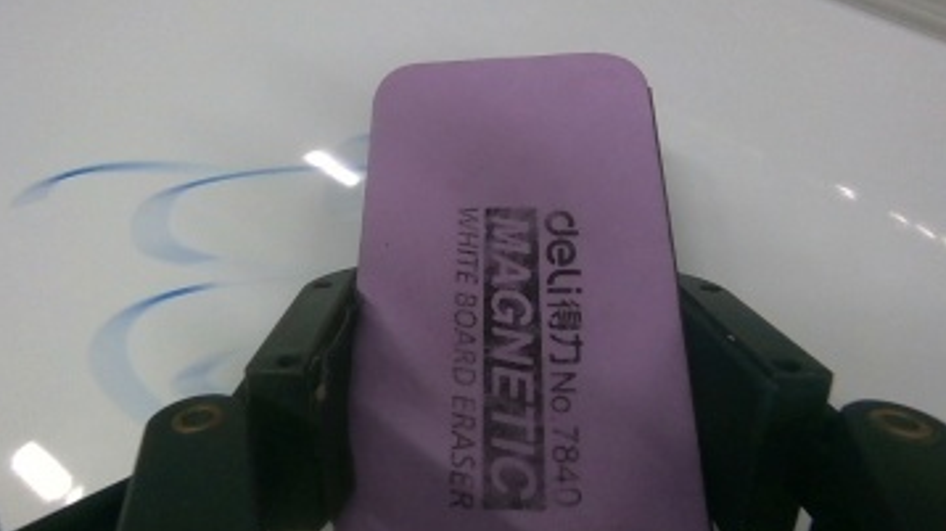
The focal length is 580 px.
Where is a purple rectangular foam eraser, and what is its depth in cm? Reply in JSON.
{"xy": [527, 500], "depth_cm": 7.0}
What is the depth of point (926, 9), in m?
0.144
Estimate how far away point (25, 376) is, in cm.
11.6
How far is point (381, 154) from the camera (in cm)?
8.9
